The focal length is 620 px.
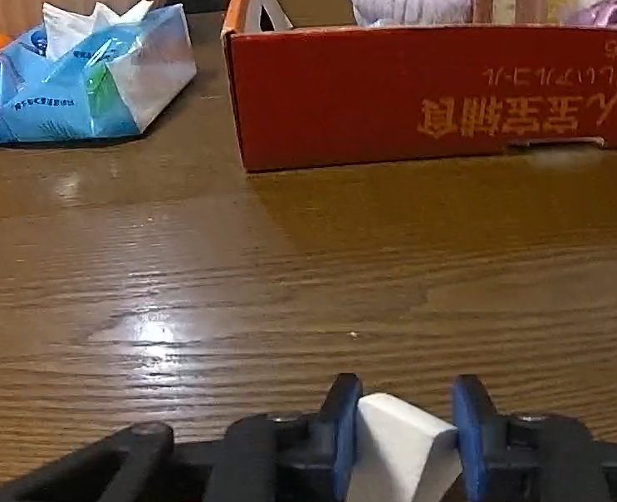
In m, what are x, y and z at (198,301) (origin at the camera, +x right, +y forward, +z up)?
(-0.042, 0.232, -0.019)

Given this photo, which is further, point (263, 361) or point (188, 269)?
point (188, 269)

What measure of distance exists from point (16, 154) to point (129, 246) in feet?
0.473

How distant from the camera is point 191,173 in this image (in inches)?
12.28

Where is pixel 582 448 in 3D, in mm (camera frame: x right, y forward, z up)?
(41, 86, -31)

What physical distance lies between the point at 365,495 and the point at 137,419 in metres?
0.086

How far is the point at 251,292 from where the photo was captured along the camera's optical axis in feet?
0.767

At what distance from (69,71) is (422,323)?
0.256 meters

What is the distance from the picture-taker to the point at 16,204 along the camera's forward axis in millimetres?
302

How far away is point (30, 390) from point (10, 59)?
0.811ft

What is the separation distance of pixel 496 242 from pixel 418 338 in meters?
0.066

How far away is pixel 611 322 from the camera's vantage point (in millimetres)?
204

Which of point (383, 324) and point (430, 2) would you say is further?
point (430, 2)

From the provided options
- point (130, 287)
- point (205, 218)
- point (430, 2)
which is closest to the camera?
point (130, 287)

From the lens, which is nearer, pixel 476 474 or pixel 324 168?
pixel 476 474

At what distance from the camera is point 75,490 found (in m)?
0.084

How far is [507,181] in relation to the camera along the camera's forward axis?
28.5 cm

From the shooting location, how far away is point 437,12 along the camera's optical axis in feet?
0.997

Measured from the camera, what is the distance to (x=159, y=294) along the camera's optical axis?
237 mm

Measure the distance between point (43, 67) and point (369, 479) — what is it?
1.111 feet

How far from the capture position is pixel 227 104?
38.0cm

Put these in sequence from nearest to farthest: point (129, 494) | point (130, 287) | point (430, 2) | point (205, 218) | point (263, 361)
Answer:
point (129, 494)
point (263, 361)
point (130, 287)
point (205, 218)
point (430, 2)

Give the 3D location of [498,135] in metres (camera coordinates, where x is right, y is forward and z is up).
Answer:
(0.094, 0.297, 0.058)
